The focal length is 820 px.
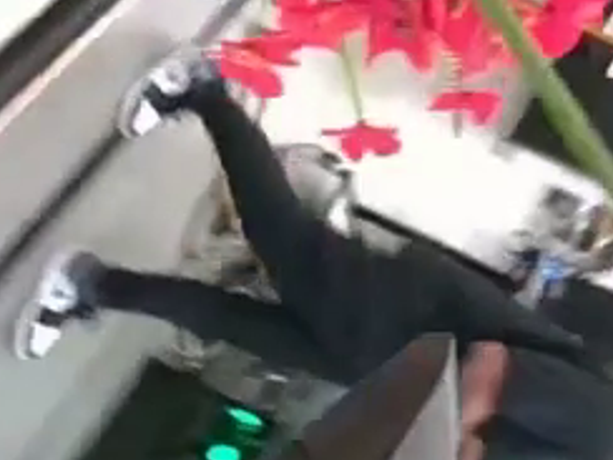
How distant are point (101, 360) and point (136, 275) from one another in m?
0.358

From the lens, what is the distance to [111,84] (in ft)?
6.775

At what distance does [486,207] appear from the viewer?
14.064ft

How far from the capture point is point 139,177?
7.614ft

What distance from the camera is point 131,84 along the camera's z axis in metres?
2.127

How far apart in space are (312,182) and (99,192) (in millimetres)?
1199

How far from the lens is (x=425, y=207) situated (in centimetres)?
430.4

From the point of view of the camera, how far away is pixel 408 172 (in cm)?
422.8

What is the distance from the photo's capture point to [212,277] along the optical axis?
9.696ft

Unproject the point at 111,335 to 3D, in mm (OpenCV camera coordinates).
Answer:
(-535, 304, 2542)

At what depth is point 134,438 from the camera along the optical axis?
2703mm

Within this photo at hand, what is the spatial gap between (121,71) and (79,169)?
0.252m

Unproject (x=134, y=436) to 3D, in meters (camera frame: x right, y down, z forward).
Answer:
(-0.507, 0.637, 2.707)

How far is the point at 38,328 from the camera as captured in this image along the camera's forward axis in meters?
2.239

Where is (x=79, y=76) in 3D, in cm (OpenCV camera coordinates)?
(-47.9, -33.7, 196.5)
